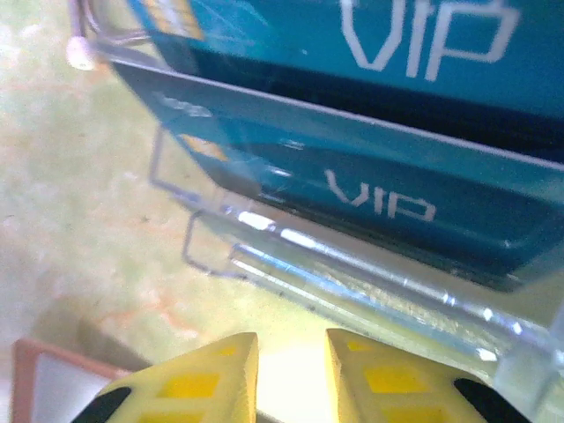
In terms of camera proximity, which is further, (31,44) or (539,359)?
(31,44)

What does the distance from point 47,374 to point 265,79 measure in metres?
0.178

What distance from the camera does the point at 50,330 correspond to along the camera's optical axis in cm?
18.5

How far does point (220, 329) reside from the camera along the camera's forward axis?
142 mm

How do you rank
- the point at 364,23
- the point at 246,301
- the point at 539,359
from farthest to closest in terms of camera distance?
the point at 246,301, the point at 539,359, the point at 364,23

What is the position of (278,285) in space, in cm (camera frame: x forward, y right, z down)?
(13.1, -0.2, 2.8)

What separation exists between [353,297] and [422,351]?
0.027 meters

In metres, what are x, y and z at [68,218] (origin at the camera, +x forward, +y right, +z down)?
(0.178, -0.113, 0.003)

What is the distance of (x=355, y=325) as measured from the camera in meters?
0.120

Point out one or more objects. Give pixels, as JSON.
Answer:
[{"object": "clear plastic stand", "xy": [352, 264]}]

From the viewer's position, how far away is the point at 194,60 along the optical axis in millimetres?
70

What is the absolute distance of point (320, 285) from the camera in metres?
0.125

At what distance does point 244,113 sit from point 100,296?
0.151 m

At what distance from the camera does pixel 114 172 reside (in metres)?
0.164

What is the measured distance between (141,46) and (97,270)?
0.360 ft

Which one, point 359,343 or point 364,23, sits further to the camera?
point 359,343

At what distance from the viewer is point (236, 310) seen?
0.456 feet

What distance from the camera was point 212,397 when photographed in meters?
0.060
